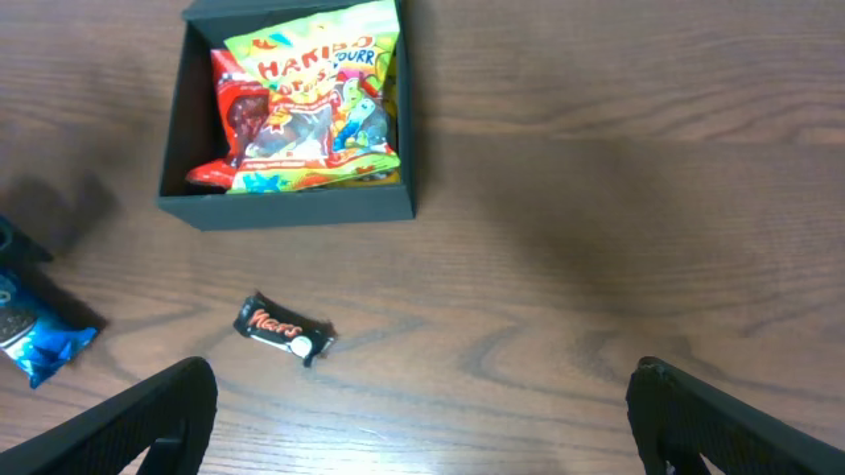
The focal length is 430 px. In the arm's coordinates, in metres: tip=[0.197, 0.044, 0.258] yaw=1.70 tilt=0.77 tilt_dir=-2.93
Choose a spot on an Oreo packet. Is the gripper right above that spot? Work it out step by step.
Oreo packet: pixel (42, 343)
Spot straight below the gripper: (443, 386)
Gap right in the image: about -0.324 m
Gap up in the image: about 0.028 m
Image right, in the arm's axes = (cos(yaw), sin(yaw)) = (cos(1.70), sin(1.70)) = (-0.129, 0.992)
Image up, in the arm's axes = (-sin(yaw), cos(yaw)) = (-0.992, -0.129)
Move = gap right * image right + gap up * image up = -0.324 * (-0.129, 0.992) + 0.028 * (-0.992, -0.129) = (0.014, -0.325) m
Goal = tip + move = (0.197, 0.044) + (0.014, -0.325) = (0.211, -0.281) m
Distance to move = sqrt(0.014^2 + (-0.325)^2) = 0.325 m
Lined up (within 0.02 m)? 0.325 >= 0.02, so no
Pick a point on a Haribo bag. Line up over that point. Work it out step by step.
Haribo bag: pixel (318, 58)
Spot straight below the gripper: (443, 386)
Gap right in the image: about -0.098 m
Gap up in the image: about 0.253 m
Image right, in the arm's axes = (cos(yaw), sin(yaw)) = (cos(1.70), sin(1.70)) = (-0.129, 0.992)
Image up, in the arm's axes = (-sin(yaw), cos(yaw)) = (-0.992, -0.129)
Move = gap right * image right + gap up * image up = -0.098 * (-0.129, 0.992) + 0.253 * (-0.992, -0.129) = (-0.238, -0.130) m
Goal = tip + move = (0.197, 0.044) + (-0.238, -0.130) = (-0.041, -0.086) m
Distance to move = sqrt((-0.238)^2 + (-0.130)^2) = 0.271 m
Lined up to begin with (within 0.02 m)? 0.271 >= 0.02, so no
